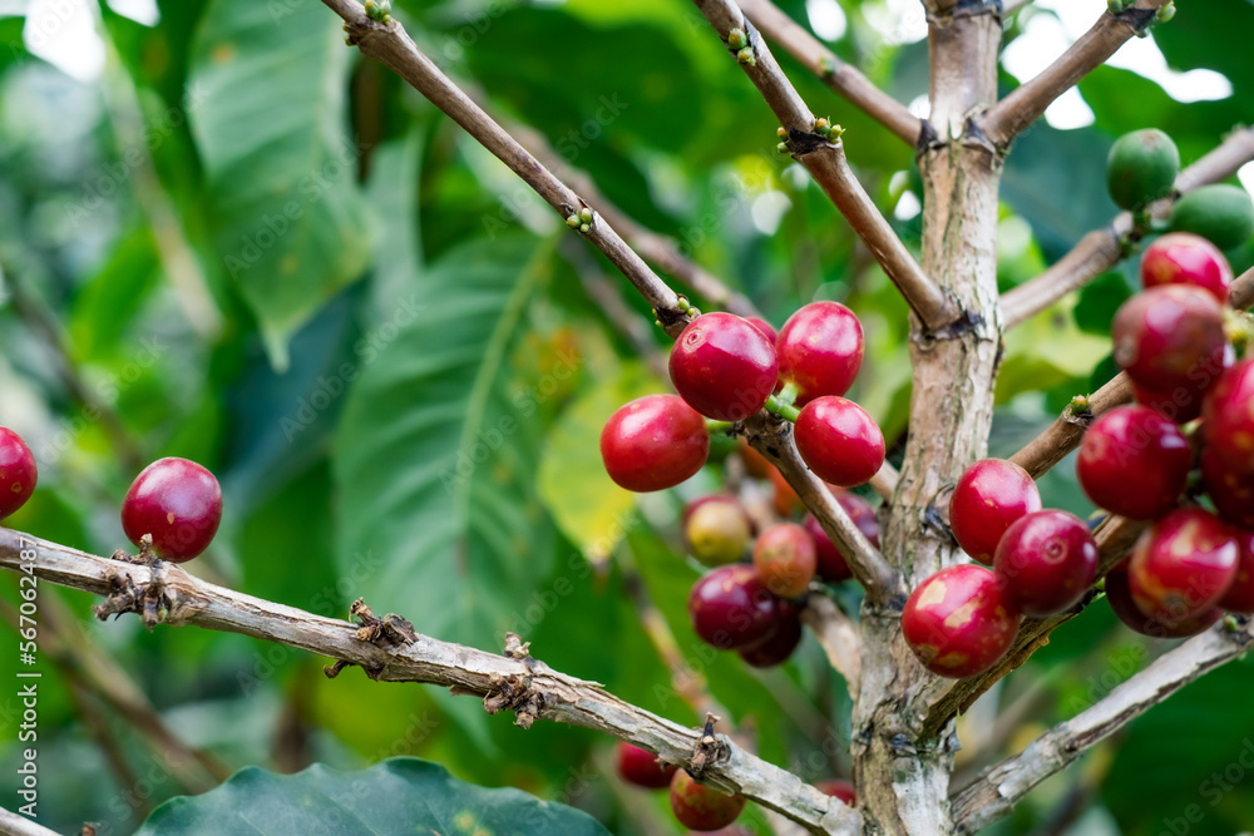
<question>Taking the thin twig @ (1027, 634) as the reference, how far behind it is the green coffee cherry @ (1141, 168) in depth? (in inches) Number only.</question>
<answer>2.7</answer>
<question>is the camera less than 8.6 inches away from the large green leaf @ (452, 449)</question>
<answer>no</answer>
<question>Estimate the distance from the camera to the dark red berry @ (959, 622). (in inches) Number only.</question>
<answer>7.4</answer>
